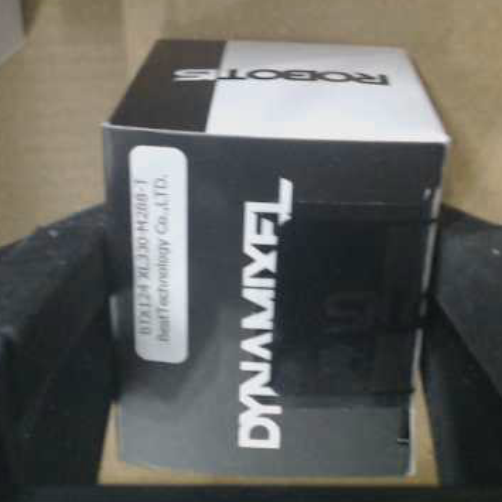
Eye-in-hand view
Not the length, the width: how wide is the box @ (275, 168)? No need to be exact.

About 0.04 m, judging by the image.

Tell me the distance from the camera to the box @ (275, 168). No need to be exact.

The camera is 0.12 m from the box @ (275, 168).

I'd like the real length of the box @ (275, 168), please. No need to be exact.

I'd guess 0.08 m.

